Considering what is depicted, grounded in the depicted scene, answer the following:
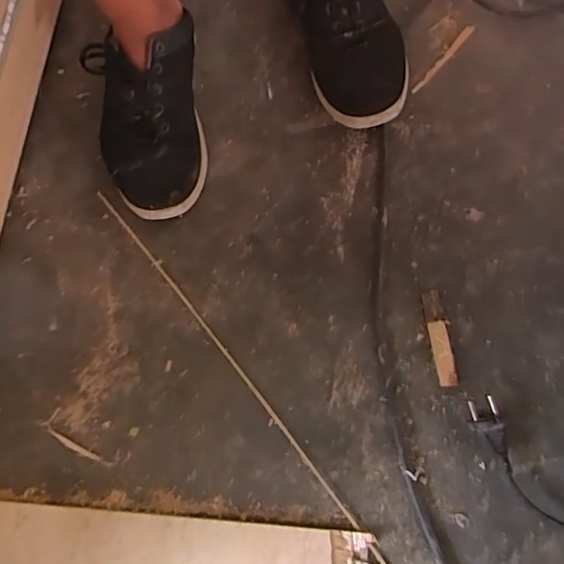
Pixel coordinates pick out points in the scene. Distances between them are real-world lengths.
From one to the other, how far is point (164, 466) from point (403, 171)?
1.281ft

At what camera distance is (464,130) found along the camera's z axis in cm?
55.2

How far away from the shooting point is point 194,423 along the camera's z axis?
47.1cm

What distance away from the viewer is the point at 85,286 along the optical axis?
0.510 metres

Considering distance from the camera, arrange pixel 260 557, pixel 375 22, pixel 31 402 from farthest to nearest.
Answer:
pixel 375 22 > pixel 31 402 > pixel 260 557

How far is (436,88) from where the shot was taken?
0.565m

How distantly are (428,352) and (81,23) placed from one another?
0.560m

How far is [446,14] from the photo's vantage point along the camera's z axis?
59.2 cm

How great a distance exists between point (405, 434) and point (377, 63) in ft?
1.260

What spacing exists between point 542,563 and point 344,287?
12.00 inches

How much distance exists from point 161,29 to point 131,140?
0.373 feet

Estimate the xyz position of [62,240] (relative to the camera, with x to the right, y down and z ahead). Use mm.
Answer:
(-235, -44, 522)

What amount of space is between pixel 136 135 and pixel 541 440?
0.500 meters

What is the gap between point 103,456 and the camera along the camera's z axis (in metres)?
0.464

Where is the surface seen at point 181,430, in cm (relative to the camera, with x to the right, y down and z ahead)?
(-9.6, 14.3, 46.9)

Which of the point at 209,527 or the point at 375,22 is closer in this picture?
the point at 209,527

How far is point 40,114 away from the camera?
0.560m

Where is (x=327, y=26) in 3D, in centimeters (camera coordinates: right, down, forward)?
(4.8, -27.3, 52.2)

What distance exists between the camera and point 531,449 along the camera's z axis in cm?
46.8

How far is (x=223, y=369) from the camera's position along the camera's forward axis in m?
0.483

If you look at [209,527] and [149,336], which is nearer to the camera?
[209,527]

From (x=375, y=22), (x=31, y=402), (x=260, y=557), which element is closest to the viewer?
(x=260, y=557)

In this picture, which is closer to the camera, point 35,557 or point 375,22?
point 35,557
